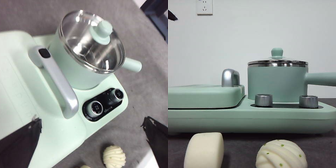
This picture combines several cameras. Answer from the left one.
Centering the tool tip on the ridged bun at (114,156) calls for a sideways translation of 4.9 cm right.
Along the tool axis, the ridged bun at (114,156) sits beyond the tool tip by 17.9 cm.
